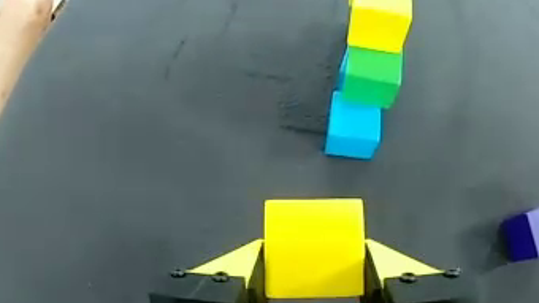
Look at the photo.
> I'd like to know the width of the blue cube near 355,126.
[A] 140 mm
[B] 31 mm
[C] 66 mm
B
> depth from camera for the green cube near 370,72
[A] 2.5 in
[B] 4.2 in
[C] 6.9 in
C
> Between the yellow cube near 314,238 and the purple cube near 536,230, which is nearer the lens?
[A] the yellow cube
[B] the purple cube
A
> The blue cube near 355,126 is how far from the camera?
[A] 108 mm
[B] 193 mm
B
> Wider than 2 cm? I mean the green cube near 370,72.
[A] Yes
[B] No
A
